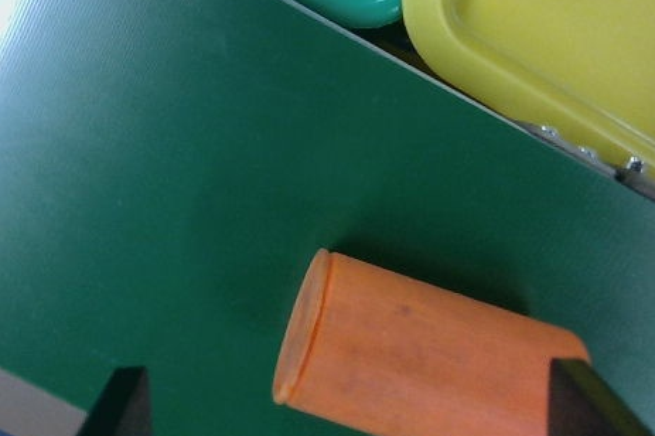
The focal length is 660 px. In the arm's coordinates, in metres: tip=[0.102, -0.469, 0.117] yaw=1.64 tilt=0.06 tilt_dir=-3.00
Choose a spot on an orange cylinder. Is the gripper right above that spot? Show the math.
Orange cylinder: at (398, 358)
Spot straight below the gripper: (339, 350)
Offset right in the image ≈ 0.016 m
Offset up in the image ≈ -0.004 m
Image right, in the arm's axes = (cos(yaw), sin(yaw)) = (cos(1.64), sin(1.64)) = (-0.069, 0.998)
Image up, in the arm's axes = (-sin(yaw), cos(yaw)) = (-0.998, -0.069)
Move = offset right × image right + offset up × image up = 0.016 × (-0.069, 0.998) + (-0.004) × (-0.998, -0.069) = (0.003, 0.016) m
New position = tip + move = (0.102, -0.469) + (0.003, 0.016) = (0.105, -0.453) m
Distance to move = √(0.003² + 0.016²) = 0.016 m
Lined up (within 0.02 m)? 0.016 < 0.02, so yes
